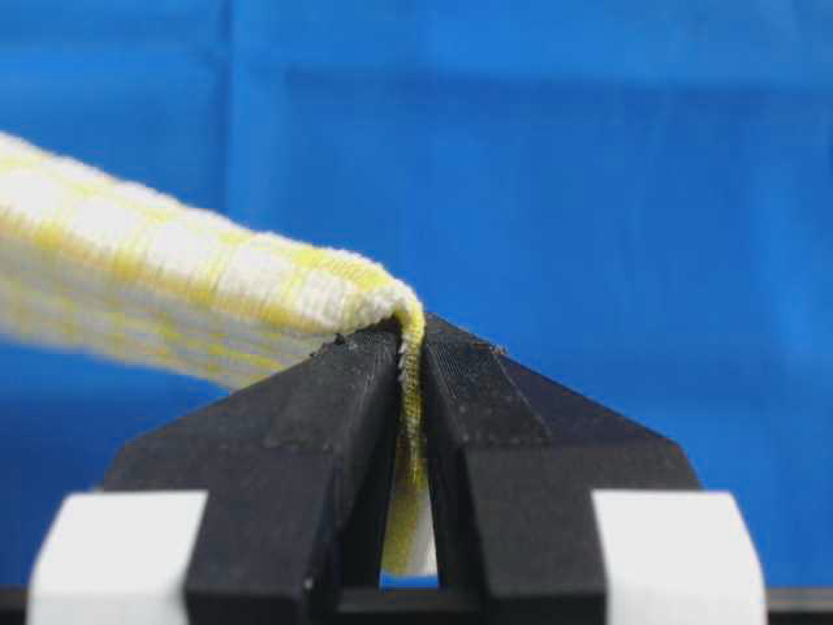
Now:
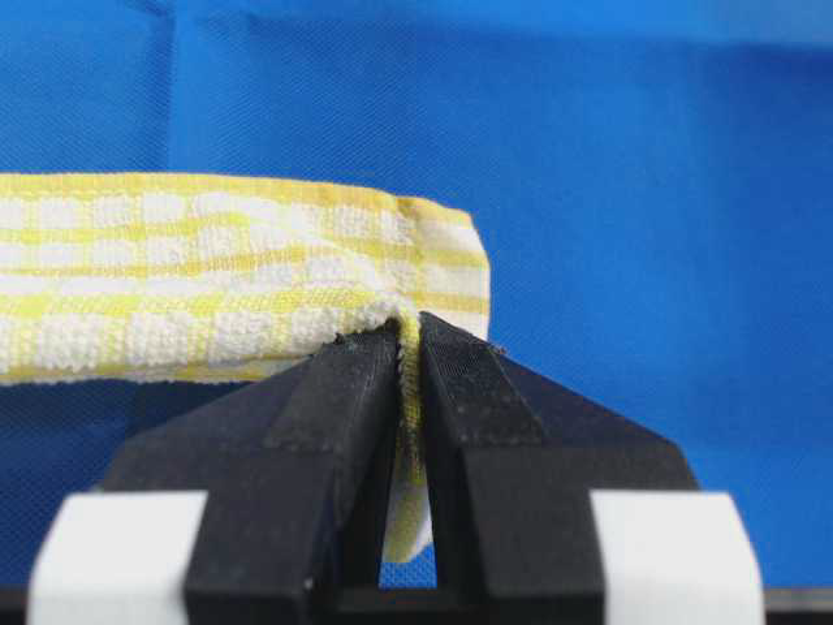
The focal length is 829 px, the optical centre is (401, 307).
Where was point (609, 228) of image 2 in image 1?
[567, 236]
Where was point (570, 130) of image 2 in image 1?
[540, 159]
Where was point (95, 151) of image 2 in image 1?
[185, 180]
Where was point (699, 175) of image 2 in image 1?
[639, 193]
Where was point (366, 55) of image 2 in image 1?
[384, 101]
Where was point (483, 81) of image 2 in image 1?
[474, 121]
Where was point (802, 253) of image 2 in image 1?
[715, 254]
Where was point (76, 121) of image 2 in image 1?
[170, 157]
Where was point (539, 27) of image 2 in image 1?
[519, 76]
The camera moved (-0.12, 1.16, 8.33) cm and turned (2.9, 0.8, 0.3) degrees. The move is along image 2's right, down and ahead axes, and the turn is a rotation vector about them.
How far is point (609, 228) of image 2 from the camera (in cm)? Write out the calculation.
Same point in image 1: (567, 236)
Lens distortion: small
With the camera's turn undone = (567, 236) rotated by (-2.9, -0.8, -0.3) degrees = (554, 277)
Parallax in x = 554 - 609 = -55 px
Pixels from centre = 554 - 401 = 153 px
Depth = (focal length * move right - pixels from centre * move ahead) / parallax = (829 * (-0.12) - 153 * 8.33) / (-55) = (-99.48 - 1274.49) / (-55) = -1373.97 / (-55) = 25.0 cm
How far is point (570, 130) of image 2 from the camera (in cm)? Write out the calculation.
Same point in image 1: (540, 159)
Lens distortion: small
With the camera's turn undone = (540, 159) rotated by (-2.9, -0.8, -0.3) degrees = (526, 202)
Parallax in y = 202 - 130 = 72 px
Pixels from centre = 202 - 307 = -105 px
Depth = (focal length * move down - pixels from centre * move ahead) / parallax = (829 * 1.16 - (-105) * 8.33) / 72 = (961.64 - (-874.65)) / 72 = 1836.29 / 72 = 25.5 cm
